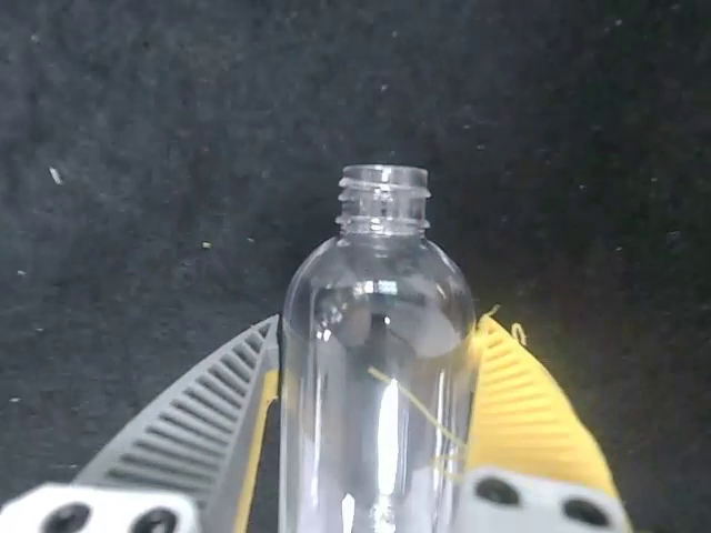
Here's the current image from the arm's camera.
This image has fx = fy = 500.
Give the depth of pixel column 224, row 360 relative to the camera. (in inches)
4 inches.

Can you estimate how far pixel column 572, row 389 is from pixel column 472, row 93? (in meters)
About 0.10 meters apart.

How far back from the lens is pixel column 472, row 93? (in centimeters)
It's 11 centimeters away.

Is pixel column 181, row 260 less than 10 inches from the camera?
Yes.

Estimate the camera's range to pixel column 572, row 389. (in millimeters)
Roughly 151 millimeters.

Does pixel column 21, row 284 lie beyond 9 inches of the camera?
No.

